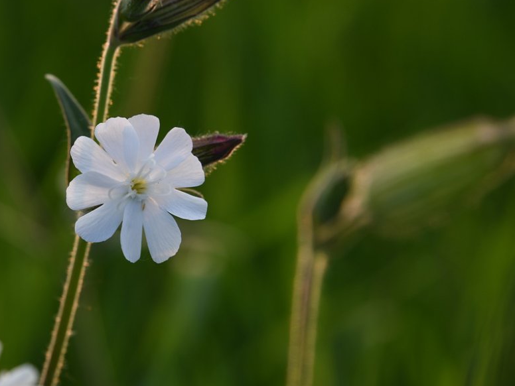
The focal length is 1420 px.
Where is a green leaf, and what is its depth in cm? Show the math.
Location: (71, 119)
Edges: (62, 81), (68, 183)
Apparent size = √((68 - 62)² + (183 - 81)²) = 102 px
Actual size ≈ 1.6 cm
Distance from the camera = focal length × actual size / apparent size = 1420 × 1.6 / 102 = 22.3 cm
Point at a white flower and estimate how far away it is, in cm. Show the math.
Location: (135, 186)
Edges: (112, 118), (162, 260)
Apparent size = √((162 - 112)² + (260 - 118)²) = 151 px
Actual size ≈ 2.3 cm
Distance from the camera = focal length × actual size / apparent size = 1420 × 2.3 / 151 = 21.6 cm
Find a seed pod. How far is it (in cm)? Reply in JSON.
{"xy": [175, 0], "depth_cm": 23.1}
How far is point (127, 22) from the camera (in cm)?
22.8
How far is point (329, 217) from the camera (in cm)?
28.8
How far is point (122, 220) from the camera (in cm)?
22.3
